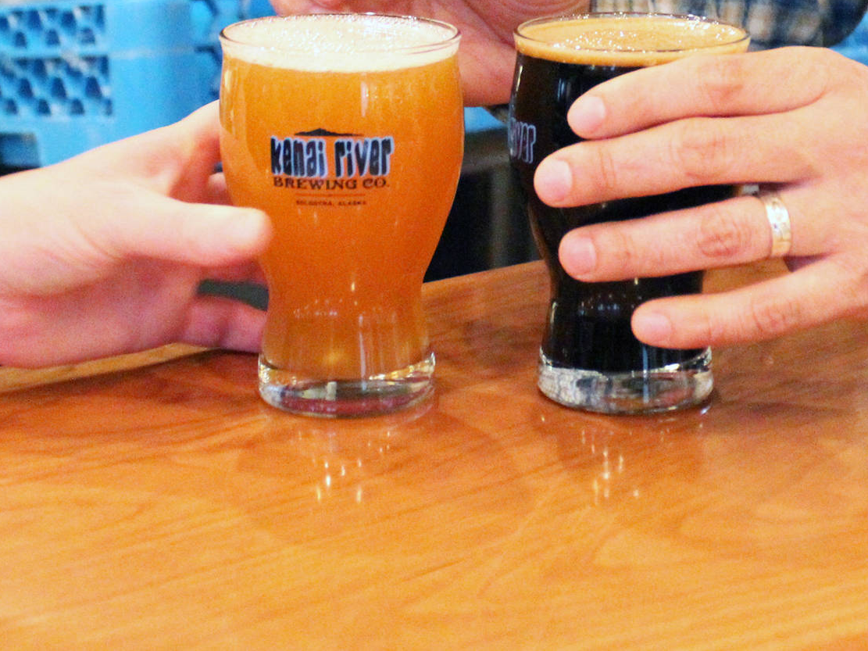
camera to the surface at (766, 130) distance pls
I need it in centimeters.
88.5

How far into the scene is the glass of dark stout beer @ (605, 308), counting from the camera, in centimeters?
90.6

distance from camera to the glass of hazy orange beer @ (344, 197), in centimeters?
87.6

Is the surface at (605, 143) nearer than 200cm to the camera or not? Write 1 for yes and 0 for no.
1

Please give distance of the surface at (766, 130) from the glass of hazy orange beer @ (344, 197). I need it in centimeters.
15.6

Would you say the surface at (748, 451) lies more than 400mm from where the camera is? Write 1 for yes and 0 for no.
1

